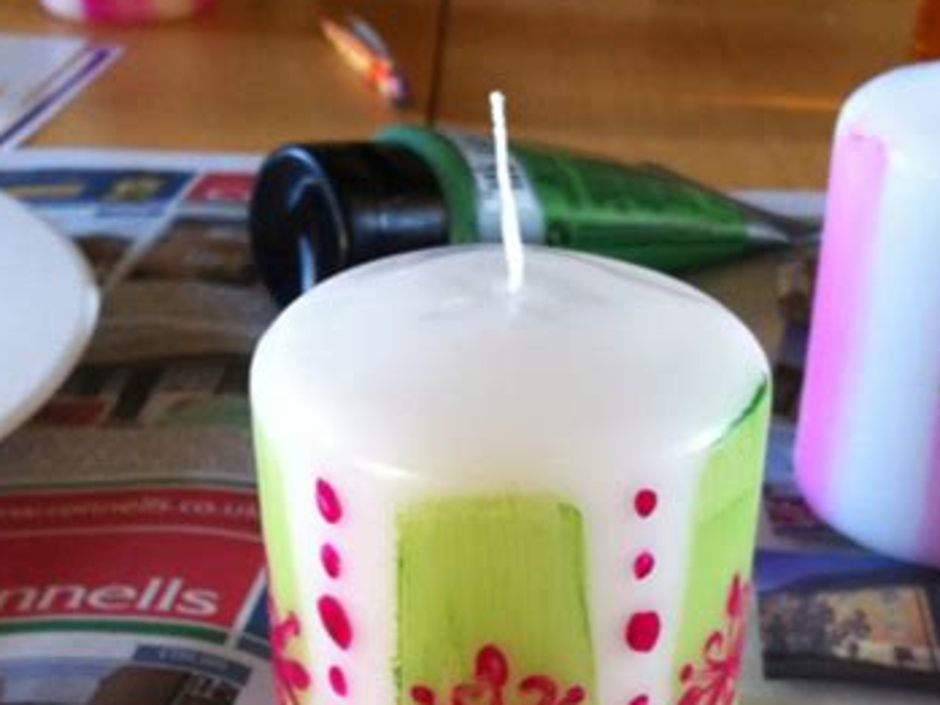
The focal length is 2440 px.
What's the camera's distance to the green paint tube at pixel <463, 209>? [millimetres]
463 mm
